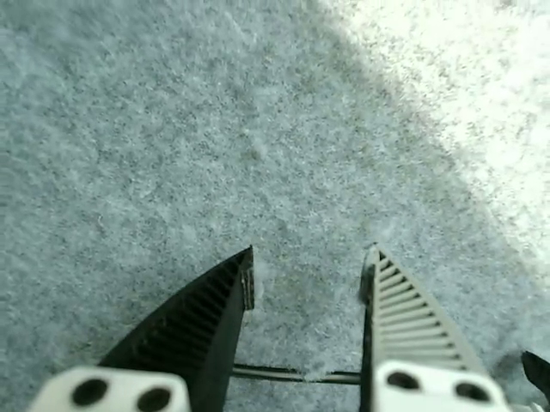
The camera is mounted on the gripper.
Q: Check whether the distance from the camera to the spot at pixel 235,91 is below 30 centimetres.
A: Yes.
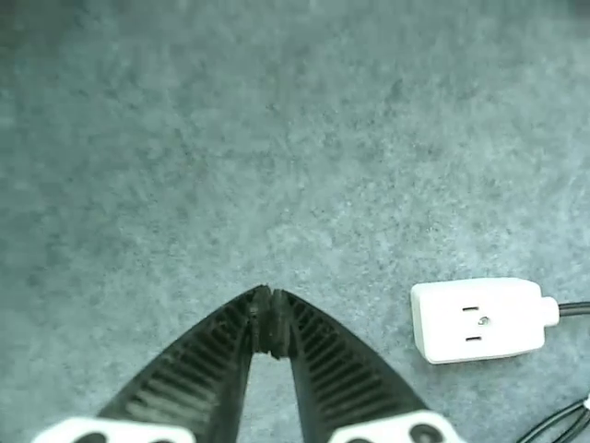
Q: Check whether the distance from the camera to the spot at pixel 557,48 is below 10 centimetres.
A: No.
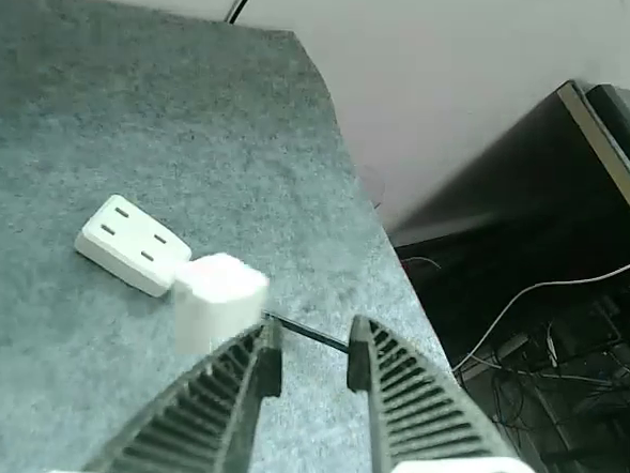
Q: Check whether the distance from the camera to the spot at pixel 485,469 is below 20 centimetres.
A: Yes.
